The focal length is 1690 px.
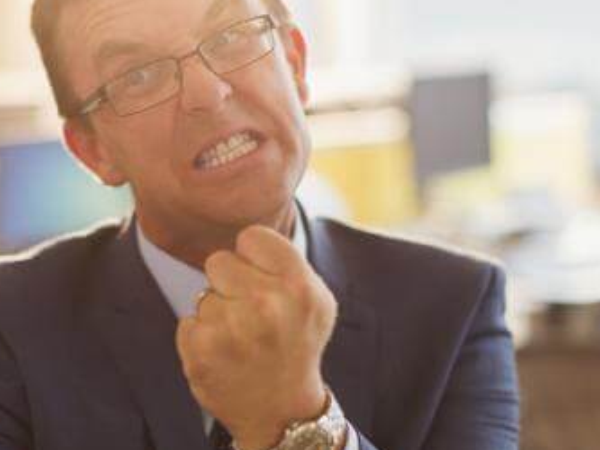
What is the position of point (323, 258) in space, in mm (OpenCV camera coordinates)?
(20, 29, 1477)

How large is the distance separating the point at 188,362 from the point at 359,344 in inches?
16.2

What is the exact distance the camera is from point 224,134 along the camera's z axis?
1.29 meters

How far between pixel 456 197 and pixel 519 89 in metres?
3.14

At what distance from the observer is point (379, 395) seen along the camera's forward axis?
1.42m

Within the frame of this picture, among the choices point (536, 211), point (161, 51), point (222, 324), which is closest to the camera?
point (222, 324)

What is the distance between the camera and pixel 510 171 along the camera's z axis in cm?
641

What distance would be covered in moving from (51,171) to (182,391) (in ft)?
10.4

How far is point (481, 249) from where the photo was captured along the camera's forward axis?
5.80 meters

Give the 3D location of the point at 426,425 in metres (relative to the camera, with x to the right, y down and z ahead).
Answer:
(0.10, 0.17, 1.40)

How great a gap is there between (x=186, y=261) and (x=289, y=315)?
43 centimetres

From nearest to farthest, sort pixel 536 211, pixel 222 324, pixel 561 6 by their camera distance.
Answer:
pixel 222 324 → pixel 536 211 → pixel 561 6

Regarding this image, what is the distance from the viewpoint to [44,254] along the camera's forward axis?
4.87 feet

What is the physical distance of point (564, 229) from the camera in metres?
5.99

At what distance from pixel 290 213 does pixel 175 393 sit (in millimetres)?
179

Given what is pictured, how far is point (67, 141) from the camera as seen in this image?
144 cm

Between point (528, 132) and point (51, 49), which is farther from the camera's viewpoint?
point (528, 132)

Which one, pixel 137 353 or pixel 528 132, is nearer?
pixel 137 353

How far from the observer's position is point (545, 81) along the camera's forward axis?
927cm

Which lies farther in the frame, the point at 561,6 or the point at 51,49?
the point at 561,6

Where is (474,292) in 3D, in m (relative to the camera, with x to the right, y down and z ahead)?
(0.15, 0.06, 1.48)

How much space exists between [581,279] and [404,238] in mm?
3898

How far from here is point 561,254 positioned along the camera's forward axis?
5.67 metres
